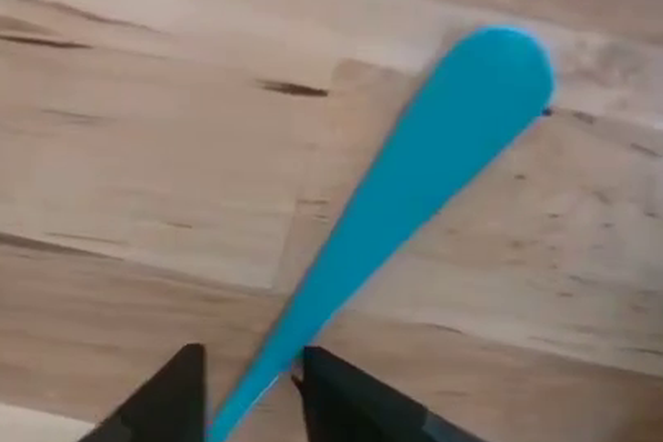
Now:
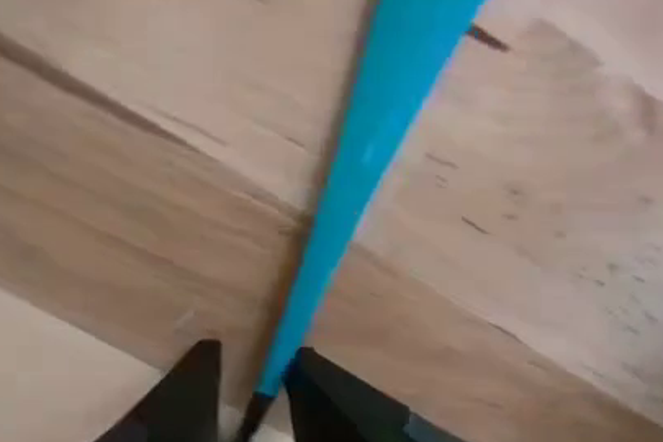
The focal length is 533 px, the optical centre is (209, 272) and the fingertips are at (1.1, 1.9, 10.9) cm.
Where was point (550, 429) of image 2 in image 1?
[527, 401]
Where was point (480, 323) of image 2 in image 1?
[419, 327]
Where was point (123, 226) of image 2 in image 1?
[72, 329]
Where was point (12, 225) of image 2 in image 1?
out of view
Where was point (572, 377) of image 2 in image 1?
[527, 351]
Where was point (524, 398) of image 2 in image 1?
[487, 381]
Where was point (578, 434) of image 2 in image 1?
[559, 398]
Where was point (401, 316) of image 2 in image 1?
[340, 341]
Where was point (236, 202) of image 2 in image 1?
[154, 286]
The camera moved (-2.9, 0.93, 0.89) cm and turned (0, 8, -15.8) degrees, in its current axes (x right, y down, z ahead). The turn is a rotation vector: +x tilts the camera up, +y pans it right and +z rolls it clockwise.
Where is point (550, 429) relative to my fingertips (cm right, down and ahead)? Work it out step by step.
Match in image 1: (527, 401)
Lens distortion: small
With the camera's turn undone = (527, 401) rotated by (0, -8, 15.8) degrees = (391, 460)
Parallax in x = 391 - 550 = -159 px
Pixels from centre = 391 - 209 = 182 px
Depth = (focal length · move right - pixels from centre · move ahead) / parallax = (533 · (-2.9) - 182 · 0.89) / (-159) = (-1545.7 - 161.98) / (-159) = -1707.68 / (-159) = 10.7 cm
Right of the camera = (x - centre x) · depth / focal length = (550 - 209) · 10.7 / 533 = 6.8 cm
Down from the camera = (y - centre y) · depth / focal length = (429 - 272) · 10.7 / 533 = 3.2 cm
Offset = (right, down, depth) - fingertips = (6.8, 3.2, 10.7) - (1.1, 1.9, 10.9) = (5.7, 1.3, -0.2) cm
Would the fingertips close on that exact spot? no
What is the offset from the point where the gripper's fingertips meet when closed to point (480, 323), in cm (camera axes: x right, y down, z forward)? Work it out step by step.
Match in image 1: (419, 327)
Lens distortion: small
With the camera's turn undone = (419, 327) rotated by (0, -8, 15.8) degrees = (316, 368)
Parallax in x = 316 - 480 = -164 px
Pixels from centre = 316 - 209 = 107 px
Depth = (focal length · move right - pixels from centre · move ahead) / parallax = (533 · (-2.9) - 107 · 0.89) / (-164) = (-1545.7 - 95.23) / (-164) = -1640.93 / (-164) = 10.0 cm
Right of the camera = (x - centre x) · depth / focal length = (480 - 209) · 10.0 / 533 = 5.1 cm
Down from the camera = (y - centre y) · depth / focal length = (323 - 272) · 10.0 / 533 = 1.0 cm
Offset = (right, down, depth) - fingertips = (5.1, 1.0, 10.0) - (1.1, 1.9, 10.9) = (4.0, -0.9, -0.9) cm
Would the fingertips close on that exact spot? maybe
